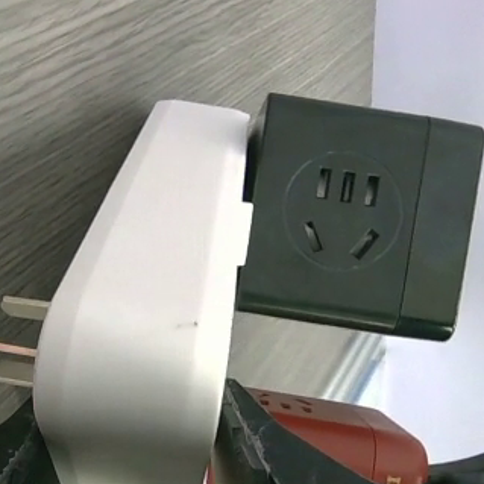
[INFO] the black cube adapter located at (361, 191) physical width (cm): 6
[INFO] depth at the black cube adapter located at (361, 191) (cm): 15
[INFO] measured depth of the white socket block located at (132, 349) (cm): 10
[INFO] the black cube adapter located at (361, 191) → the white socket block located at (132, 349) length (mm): 85
